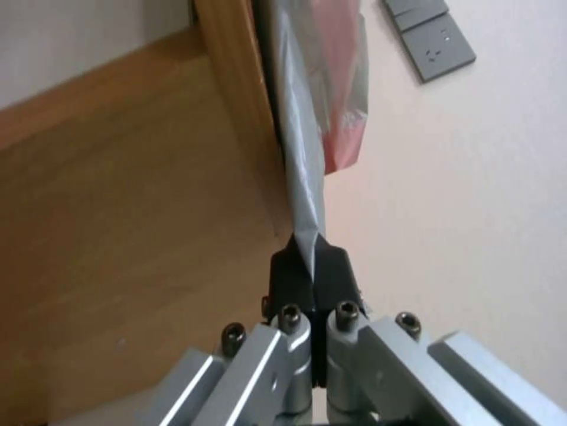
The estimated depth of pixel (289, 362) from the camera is 87 mm.
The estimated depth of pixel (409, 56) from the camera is 473 mm.
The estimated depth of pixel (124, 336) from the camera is 215 mm.
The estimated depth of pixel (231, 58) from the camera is 84 mm.
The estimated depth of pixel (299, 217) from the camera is 112 mm.
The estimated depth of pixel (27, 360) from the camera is 204 mm.
